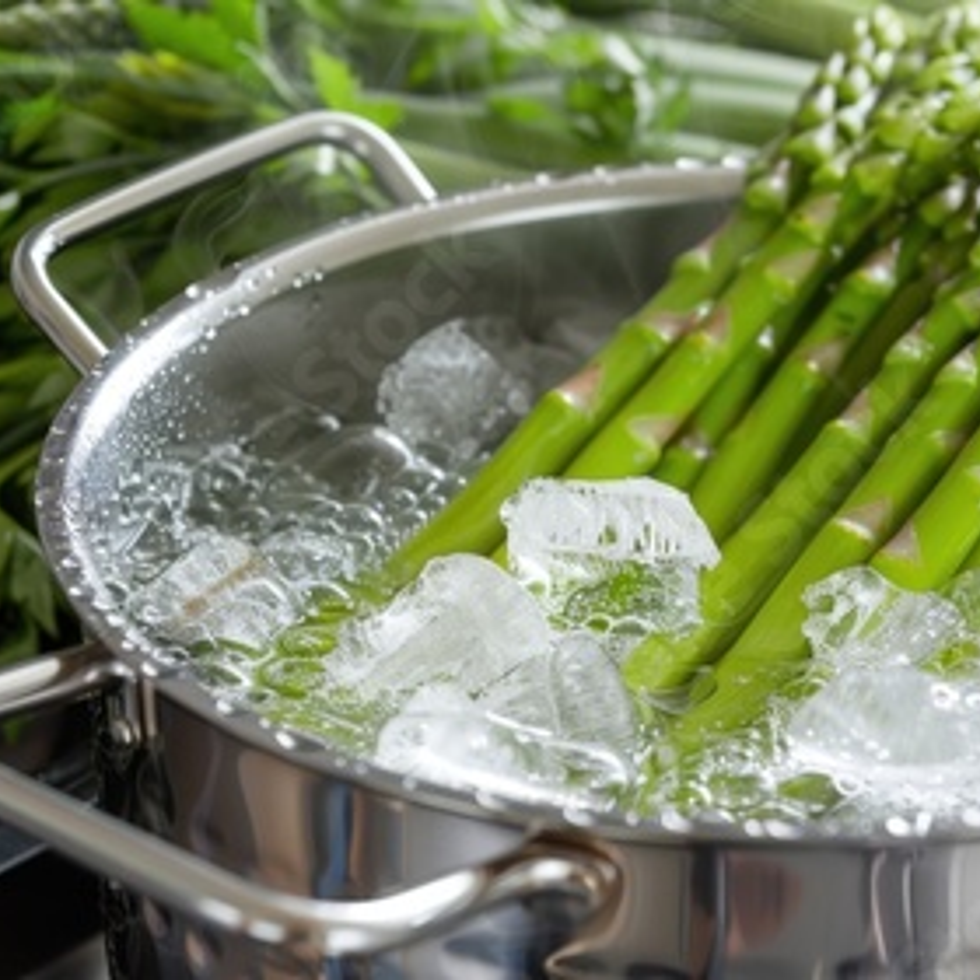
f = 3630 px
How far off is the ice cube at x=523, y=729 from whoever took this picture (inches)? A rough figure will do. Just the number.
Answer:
21
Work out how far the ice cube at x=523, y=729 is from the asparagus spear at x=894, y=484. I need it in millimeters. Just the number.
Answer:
103
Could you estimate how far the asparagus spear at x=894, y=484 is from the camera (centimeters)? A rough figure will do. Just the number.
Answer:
61
